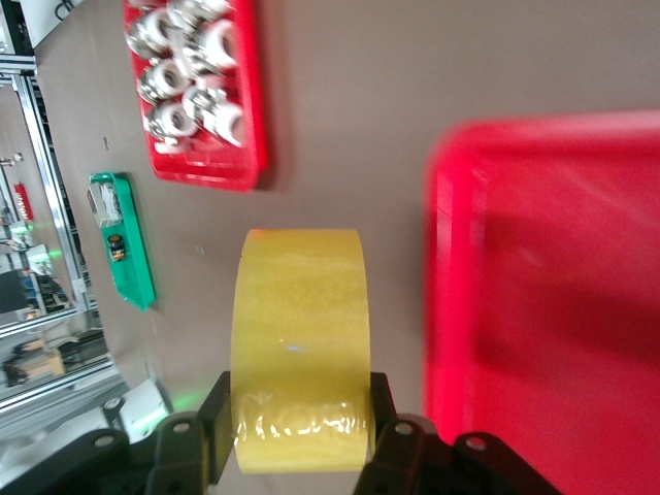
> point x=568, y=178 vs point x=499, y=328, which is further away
Point x=499, y=328.
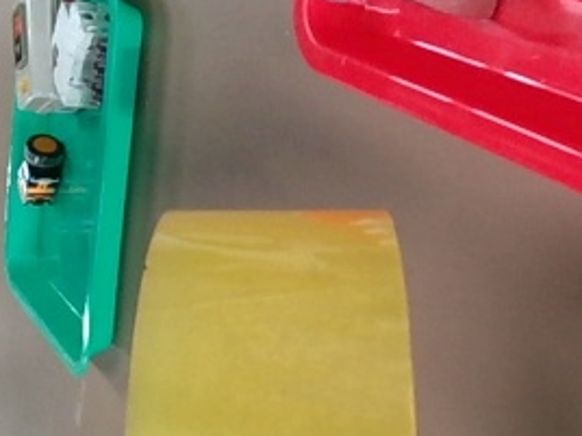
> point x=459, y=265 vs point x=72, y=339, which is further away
Point x=72, y=339.
